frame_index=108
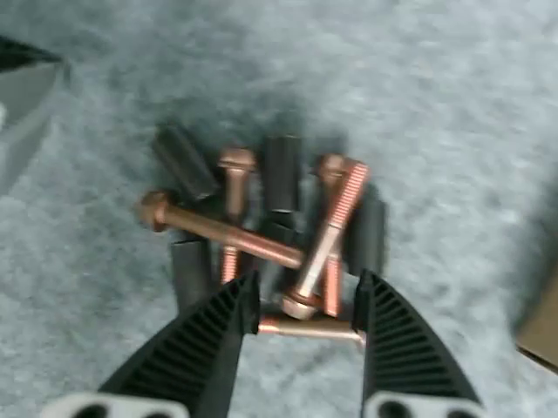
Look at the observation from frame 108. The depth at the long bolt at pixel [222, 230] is 171 millimetres.
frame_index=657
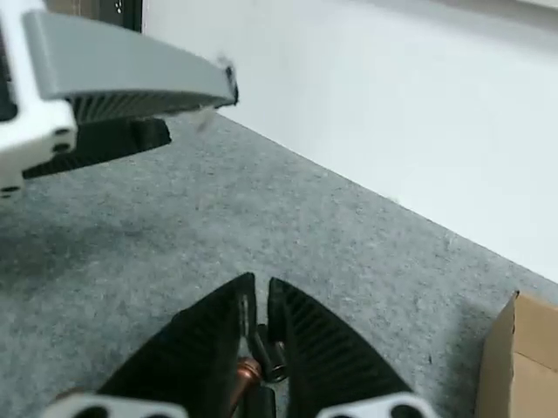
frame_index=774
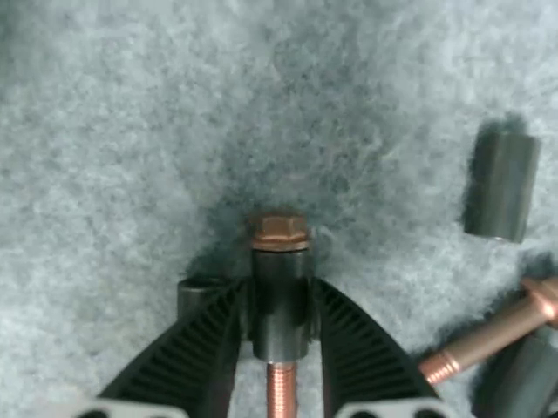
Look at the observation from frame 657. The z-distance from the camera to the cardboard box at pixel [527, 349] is 300 millimetres.
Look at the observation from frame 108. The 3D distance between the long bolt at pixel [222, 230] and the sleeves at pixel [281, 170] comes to 37 millimetres.
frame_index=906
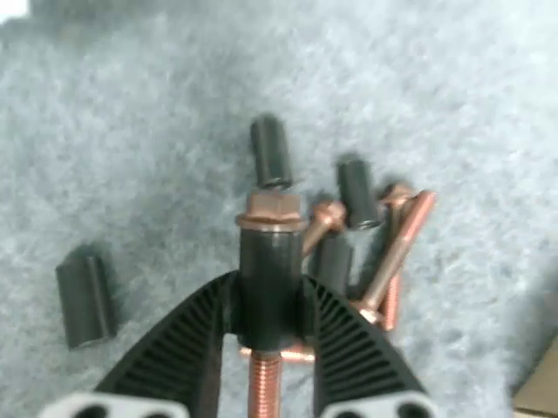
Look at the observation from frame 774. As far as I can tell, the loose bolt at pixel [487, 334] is 126 millimetres from the camera.
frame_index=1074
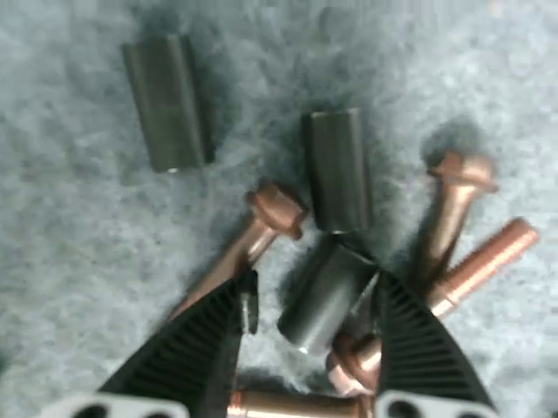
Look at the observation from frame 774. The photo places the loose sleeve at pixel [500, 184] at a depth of 120 millimetres.
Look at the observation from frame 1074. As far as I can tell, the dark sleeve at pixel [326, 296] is 117 millimetres from the camera.
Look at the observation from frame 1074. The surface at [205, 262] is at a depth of 123 millimetres.
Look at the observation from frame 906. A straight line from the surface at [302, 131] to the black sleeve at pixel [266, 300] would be 123 millimetres long.
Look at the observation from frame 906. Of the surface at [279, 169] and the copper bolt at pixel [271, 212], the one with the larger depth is the surface at [279, 169].
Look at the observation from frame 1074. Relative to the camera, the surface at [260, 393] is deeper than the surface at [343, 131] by 28 millimetres.
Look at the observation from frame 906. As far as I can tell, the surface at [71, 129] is 186 millimetres from the camera.
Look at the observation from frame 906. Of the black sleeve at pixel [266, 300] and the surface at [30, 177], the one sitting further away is the surface at [30, 177].
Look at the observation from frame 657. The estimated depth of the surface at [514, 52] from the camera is 377 millimetres.
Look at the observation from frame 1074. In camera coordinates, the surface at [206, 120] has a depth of 109 millimetres.
